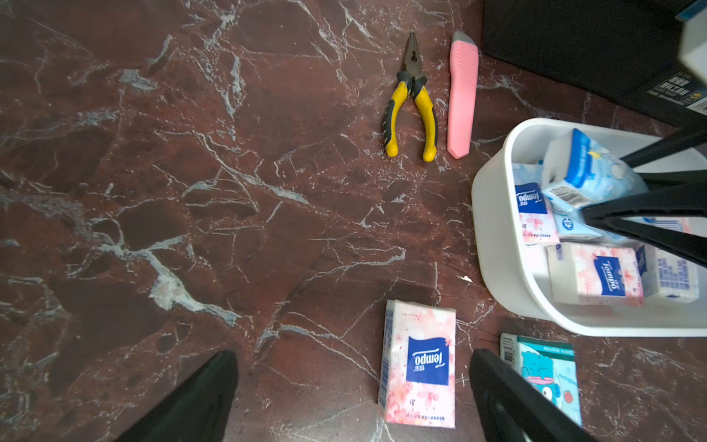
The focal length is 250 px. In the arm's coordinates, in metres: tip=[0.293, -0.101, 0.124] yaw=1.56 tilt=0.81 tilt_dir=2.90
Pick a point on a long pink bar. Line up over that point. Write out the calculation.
Long pink bar: pixel (463, 95)
Where the gripper would land: (321, 332)
Gap right in the picture ≈ 0.150 m
Gap up in the picture ≈ 0.228 m
Picture right, in the arm's axes = (cos(yaw), sin(yaw)) = (cos(1.56), sin(1.56)) = (0.011, 1.000)
Picture up, in the arm's axes = (-sin(yaw), cos(yaw)) = (-1.000, 0.011)
Move = gap right × picture right + gap up × picture up = 0.150 × (0.011, 1.000) + 0.228 × (-1.000, 0.011) = (-0.226, 0.153) m
Goal = tip + move = (0.293, -0.101) + (-0.226, 0.153) = (0.067, 0.052) m
Length of the move = √((-0.226)² + 0.153²) = 0.273 m
Already lined up (within 0.02 m)? 0.273 ≥ 0.02, so no
